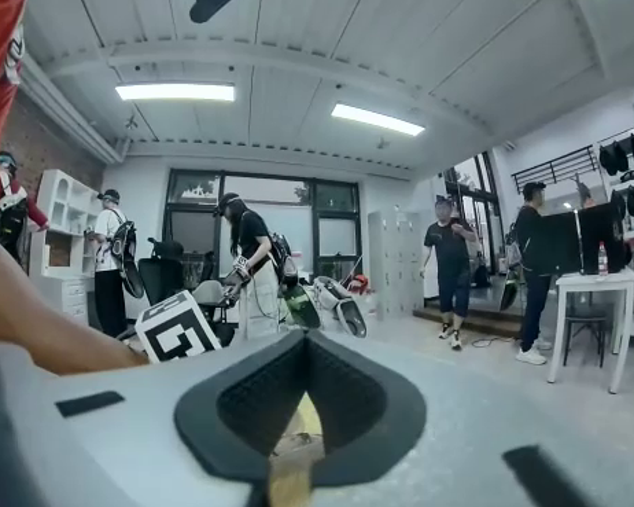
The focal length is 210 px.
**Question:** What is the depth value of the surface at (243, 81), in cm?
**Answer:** 169.8 cm

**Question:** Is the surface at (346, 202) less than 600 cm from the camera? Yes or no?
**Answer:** yes

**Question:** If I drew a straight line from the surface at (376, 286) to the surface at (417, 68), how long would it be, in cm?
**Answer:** 300.8 cm

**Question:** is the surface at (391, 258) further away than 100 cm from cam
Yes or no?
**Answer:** yes

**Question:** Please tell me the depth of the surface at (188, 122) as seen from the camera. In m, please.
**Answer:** 2.252 m

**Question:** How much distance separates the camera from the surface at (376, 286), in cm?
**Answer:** 333.5 cm

